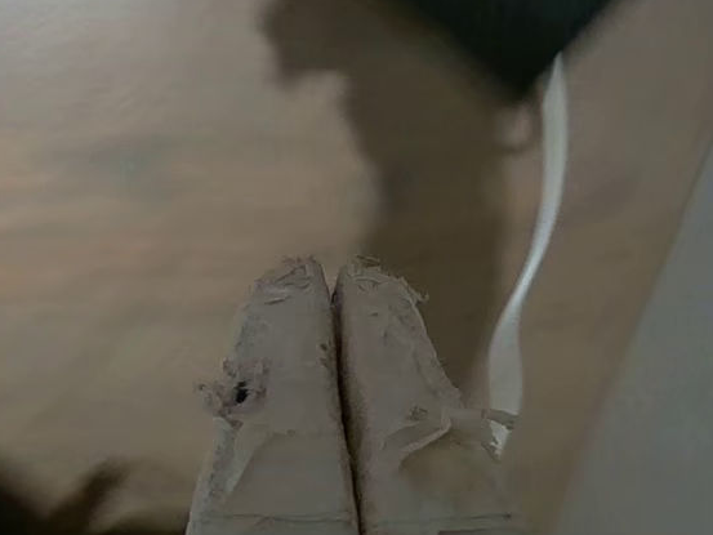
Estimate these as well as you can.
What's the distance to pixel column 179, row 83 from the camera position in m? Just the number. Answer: 0.523
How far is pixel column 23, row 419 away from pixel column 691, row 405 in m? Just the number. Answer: 0.495
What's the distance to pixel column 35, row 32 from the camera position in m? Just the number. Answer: 0.492
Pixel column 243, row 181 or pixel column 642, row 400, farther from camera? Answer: pixel column 642, row 400
